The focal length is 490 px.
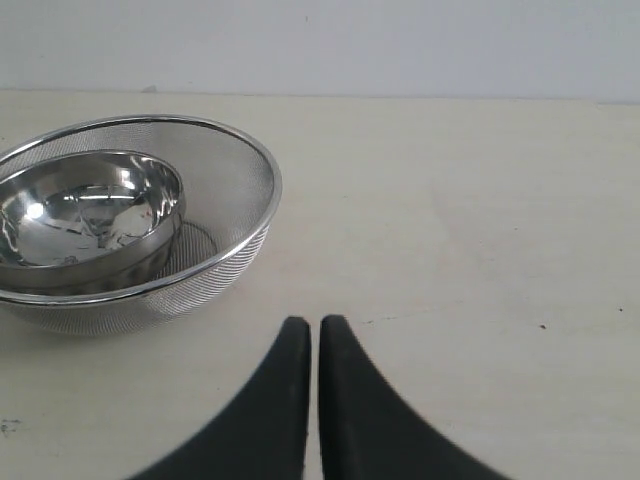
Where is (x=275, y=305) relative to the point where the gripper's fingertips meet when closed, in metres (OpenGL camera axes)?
(-0.031, -0.032, -0.242)

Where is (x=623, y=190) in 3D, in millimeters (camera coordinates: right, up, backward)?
(307, 28, -500)

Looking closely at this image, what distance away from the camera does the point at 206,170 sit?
419mm

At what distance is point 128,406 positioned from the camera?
0.969 feet

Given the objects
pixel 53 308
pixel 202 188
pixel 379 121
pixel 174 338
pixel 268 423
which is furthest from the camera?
pixel 379 121

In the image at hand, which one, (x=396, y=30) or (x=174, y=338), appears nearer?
(x=174, y=338)

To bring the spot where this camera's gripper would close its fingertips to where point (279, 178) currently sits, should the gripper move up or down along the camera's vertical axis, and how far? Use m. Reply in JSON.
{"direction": "up", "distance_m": 0.060}

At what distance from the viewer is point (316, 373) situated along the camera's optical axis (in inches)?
4.04

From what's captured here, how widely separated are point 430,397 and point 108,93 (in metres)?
0.57

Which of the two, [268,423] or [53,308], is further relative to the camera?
[53,308]

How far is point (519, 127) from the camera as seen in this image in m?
0.61

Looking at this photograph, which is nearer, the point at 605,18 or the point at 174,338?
the point at 174,338

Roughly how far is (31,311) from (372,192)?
309 mm

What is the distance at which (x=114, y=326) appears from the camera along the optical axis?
29.5 cm

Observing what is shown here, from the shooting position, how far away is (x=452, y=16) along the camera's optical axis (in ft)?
2.03

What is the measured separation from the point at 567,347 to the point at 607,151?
32.5 cm

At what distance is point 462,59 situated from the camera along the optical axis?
653 millimetres

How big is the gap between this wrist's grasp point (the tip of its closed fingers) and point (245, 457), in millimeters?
58

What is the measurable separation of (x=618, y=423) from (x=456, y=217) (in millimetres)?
209

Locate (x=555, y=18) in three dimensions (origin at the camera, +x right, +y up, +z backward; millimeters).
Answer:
(298, 250, -624)

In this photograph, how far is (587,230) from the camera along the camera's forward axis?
0.45m

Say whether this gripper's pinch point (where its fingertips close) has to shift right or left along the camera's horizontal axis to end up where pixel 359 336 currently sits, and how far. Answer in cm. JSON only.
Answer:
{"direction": "right", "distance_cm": 2.9}

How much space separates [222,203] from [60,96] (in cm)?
38.3

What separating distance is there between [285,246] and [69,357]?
0.18 meters

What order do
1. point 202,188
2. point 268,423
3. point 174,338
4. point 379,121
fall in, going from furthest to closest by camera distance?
point 379,121 → point 202,188 → point 174,338 → point 268,423

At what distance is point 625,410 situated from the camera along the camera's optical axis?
299 mm

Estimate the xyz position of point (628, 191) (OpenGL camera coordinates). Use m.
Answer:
(0.311, 0.027, -0.499)
